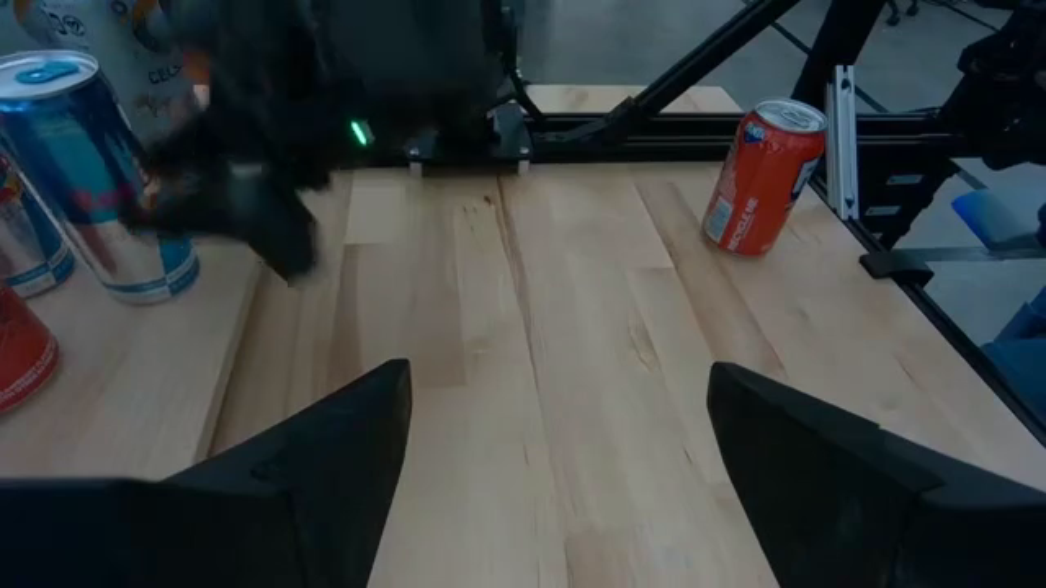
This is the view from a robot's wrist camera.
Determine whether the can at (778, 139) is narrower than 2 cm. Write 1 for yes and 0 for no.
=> 0
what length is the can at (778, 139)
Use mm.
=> 127 mm.
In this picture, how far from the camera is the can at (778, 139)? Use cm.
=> 39.1 cm.
